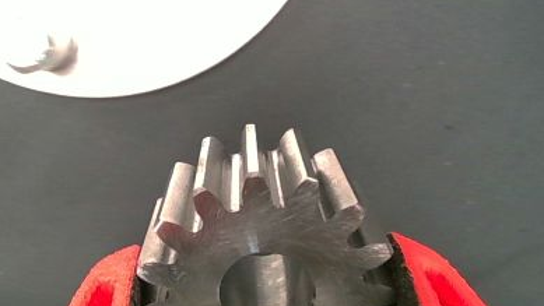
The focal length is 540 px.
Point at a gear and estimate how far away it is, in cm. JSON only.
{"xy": [260, 253], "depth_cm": 8.3}
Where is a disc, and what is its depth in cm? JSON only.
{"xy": [158, 2], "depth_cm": 15.5}
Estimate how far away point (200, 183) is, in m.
0.08
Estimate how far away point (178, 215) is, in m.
0.08
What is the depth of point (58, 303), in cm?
17.7
